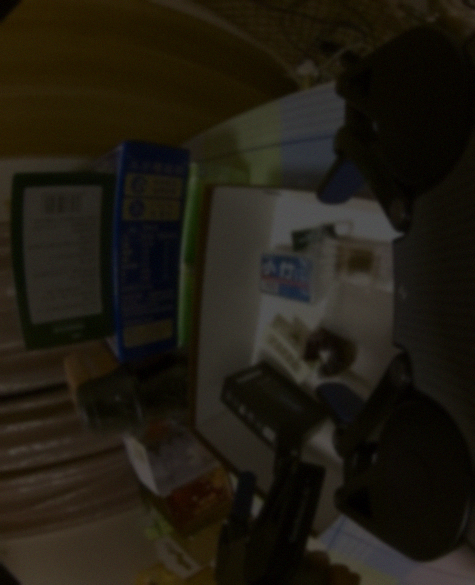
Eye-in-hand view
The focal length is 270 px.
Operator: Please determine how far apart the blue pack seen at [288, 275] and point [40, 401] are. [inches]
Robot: approx. 51.3 inches
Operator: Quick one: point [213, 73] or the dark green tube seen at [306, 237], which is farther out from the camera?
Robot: point [213, 73]
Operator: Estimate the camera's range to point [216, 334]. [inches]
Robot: approx. 13.4 inches
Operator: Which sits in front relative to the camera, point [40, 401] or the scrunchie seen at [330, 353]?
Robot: the scrunchie seen at [330, 353]
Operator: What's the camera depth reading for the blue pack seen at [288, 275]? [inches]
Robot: approx. 12.2 inches
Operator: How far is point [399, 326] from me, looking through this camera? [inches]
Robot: approx. 2.2 inches
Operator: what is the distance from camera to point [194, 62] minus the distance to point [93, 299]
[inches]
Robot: approx. 8.4 inches
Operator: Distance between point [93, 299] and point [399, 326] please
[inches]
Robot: approx. 12.5 inches
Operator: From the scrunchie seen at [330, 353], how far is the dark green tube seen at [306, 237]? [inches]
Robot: approx. 5.2 inches
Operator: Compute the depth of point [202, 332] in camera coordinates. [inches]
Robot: approx. 12.7 inches
